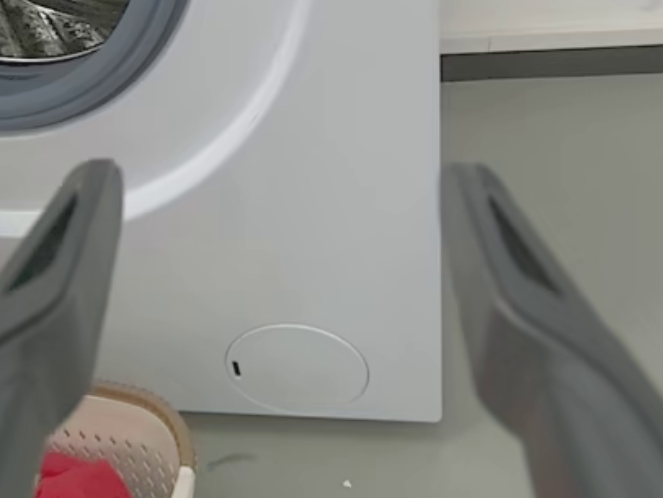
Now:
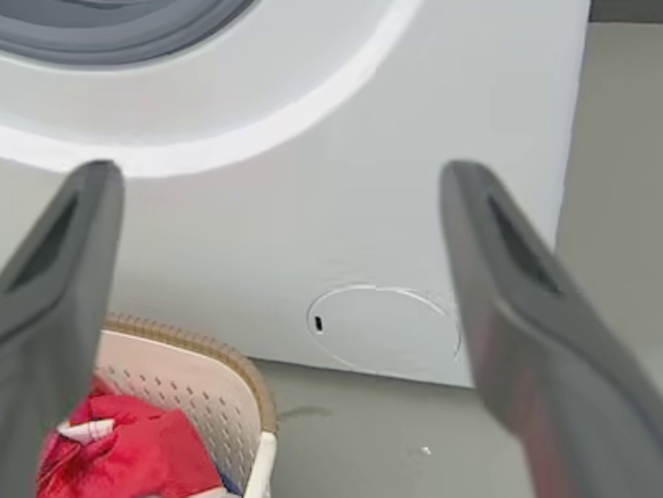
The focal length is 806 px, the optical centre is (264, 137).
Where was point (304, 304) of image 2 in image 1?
[221, 349]
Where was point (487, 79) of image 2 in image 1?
[362, 120]
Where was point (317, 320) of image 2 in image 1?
[235, 365]
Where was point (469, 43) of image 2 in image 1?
[342, 88]
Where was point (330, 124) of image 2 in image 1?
[228, 171]
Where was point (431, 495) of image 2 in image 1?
out of view
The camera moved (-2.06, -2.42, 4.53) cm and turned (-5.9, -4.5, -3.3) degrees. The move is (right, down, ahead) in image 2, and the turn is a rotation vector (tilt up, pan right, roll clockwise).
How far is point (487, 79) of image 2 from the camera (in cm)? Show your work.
Match in image 1: (362, 120)
Lens distortion: small
Without the rotation = (362, 120) rotated by (5.9, 4.5, 3.3) degrees = (431, 43)
Shift in x = 431 - 487 = -56 px
Pixels from centre = 431 - 264 = 167 px
Depth = (focal length * move right - pixels from centre * move ahead) / shift = (806 * (-2.06) - 167 * 4.53) / (-56) = (-1660.36 - 756.51) / (-56) = -2416.87 / (-56) = 43.2 cm
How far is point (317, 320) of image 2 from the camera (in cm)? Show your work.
Match in image 1: (235, 365)
Lens distortion: small
Without the rotation = (235, 365) rotated by (5.9, 4.5, 3.3) degrees = (288, 277)
Shift in y = 277 - 320 = -43 px
Pixels from centre = 277 - 137 = 140 px
Depth = (focal length * move down - pixels from centre * move ahead) / shift = (806 * (-2.42) - 140 * 4.53) / (-43) = (-1950.52 - 634.2) / (-43) = -2584.72 / (-43) = 60.1 cm
